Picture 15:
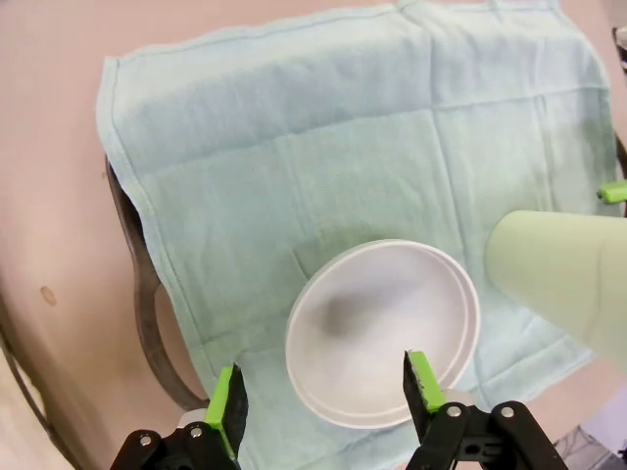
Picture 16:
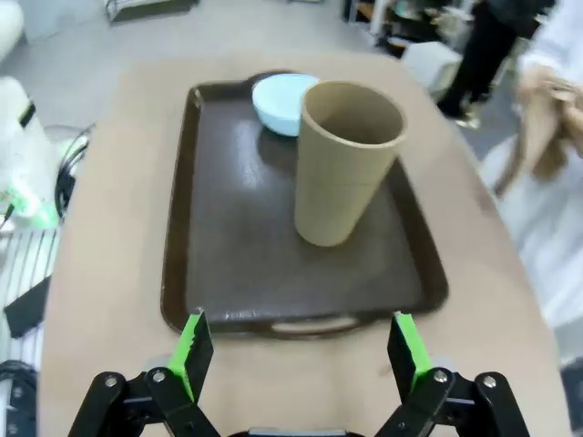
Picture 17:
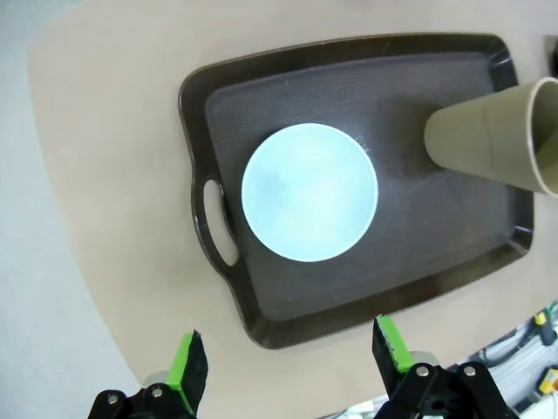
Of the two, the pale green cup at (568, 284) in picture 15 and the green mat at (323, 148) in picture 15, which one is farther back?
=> the green mat
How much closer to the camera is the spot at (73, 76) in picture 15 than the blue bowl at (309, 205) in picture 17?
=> 94 mm
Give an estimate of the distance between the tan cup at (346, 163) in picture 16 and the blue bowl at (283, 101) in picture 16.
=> 245 mm
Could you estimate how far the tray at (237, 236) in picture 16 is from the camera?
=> 356 mm
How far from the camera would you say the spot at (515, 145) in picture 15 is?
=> 231 mm
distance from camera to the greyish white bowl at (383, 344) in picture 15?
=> 228 mm
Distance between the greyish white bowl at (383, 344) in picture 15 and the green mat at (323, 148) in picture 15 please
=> 133 mm
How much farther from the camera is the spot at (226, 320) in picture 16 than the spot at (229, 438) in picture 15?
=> 205 mm
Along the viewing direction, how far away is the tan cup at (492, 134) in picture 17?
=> 191 mm
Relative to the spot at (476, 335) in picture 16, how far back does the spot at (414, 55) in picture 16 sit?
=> 1662 mm
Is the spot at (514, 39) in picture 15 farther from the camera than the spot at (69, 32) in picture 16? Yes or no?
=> no
